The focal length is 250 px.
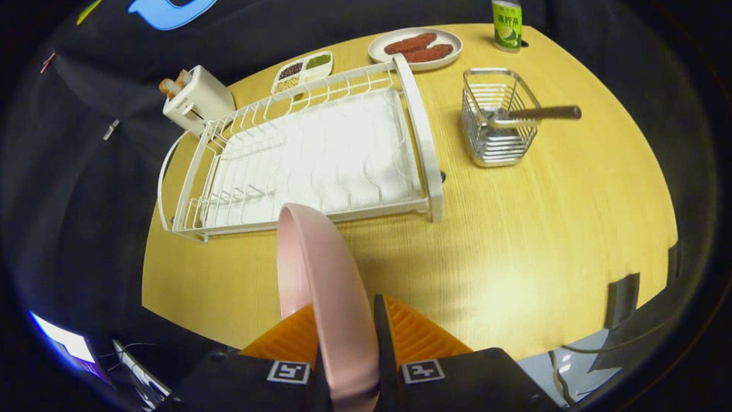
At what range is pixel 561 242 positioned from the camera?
8.29 inches

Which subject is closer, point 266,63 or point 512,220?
point 512,220

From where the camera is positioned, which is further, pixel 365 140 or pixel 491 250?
pixel 365 140

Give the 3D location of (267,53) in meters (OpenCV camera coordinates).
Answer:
(-0.297, -0.537, 0.570)

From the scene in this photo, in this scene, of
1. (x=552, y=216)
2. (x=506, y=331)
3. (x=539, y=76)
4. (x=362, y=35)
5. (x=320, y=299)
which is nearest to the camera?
(x=320, y=299)

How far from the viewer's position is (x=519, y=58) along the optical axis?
338 mm

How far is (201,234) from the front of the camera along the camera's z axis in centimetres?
37.4

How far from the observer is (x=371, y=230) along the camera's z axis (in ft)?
0.972

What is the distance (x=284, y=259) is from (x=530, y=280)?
0.848 ft

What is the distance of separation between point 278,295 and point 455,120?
377 mm

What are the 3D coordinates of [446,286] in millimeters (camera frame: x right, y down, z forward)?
(86, 99, 240)

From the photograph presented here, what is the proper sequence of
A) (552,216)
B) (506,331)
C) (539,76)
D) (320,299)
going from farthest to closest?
(539,76) > (552,216) > (506,331) > (320,299)

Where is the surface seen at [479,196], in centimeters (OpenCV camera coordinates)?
(13.4, -1.2, 26.7)

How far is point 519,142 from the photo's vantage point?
23.7 centimetres

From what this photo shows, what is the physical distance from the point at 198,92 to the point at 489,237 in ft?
1.977

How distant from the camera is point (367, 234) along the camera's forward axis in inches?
11.63

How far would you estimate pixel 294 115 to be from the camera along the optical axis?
41.7 centimetres

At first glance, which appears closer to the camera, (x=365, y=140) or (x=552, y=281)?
(x=552, y=281)

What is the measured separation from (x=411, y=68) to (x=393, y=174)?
0.810 feet

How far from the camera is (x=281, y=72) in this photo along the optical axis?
1.731ft

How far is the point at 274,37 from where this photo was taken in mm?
520

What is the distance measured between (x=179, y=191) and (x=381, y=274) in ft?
1.702

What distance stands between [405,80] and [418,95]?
31mm
